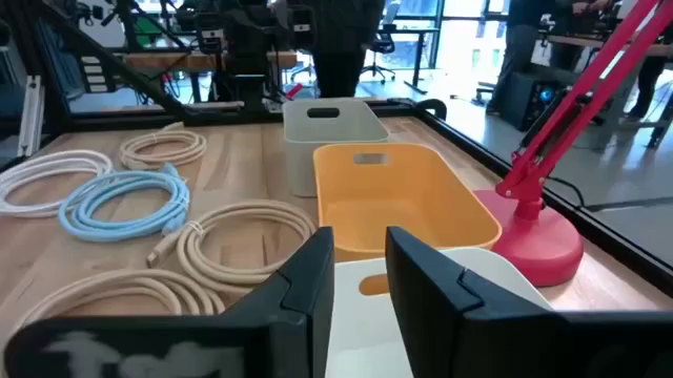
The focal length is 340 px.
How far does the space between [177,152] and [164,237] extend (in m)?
0.251

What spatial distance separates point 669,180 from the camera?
2.424 meters

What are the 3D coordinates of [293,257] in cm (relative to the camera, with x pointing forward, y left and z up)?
(8.3, 1.0, -1.7)

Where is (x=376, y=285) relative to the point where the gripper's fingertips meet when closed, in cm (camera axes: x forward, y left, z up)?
(13.7, -2.0, -5.0)

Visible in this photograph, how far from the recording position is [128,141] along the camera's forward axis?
59.9 cm

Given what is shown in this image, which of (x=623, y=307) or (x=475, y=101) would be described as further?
(x=475, y=101)

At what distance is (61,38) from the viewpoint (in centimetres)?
65.0

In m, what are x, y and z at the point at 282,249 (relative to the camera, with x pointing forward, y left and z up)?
(0.360, 0.056, -0.063)

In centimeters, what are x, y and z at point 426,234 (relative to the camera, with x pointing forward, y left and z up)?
(38.0, -10.1, -5.0)

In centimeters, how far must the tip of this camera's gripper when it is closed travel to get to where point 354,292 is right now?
13.2

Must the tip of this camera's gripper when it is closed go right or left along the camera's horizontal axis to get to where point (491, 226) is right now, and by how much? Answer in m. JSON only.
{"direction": "right", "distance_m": 0.122}

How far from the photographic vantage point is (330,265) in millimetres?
84

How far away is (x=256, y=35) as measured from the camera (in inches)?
20.13

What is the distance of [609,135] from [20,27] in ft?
11.881

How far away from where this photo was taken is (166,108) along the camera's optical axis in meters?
0.680

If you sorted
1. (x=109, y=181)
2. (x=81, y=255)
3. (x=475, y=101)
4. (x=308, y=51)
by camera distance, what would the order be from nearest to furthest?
(x=81, y=255) → (x=109, y=181) → (x=308, y=51) → (x=475, y=101)

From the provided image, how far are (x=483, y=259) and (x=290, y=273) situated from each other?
0.198 m

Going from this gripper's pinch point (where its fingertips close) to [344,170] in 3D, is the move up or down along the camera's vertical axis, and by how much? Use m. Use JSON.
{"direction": "up", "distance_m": 0.042}

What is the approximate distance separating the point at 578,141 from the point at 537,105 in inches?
18.66

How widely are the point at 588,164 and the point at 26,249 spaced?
10.737ft

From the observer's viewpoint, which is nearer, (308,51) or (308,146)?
(308,146)

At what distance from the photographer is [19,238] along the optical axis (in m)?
0.363

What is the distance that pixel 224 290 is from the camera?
30.5cm

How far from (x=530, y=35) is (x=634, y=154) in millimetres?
1387

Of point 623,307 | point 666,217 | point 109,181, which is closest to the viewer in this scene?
point 623,307

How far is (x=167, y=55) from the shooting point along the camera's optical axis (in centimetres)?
164.0

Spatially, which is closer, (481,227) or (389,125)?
(481,227)
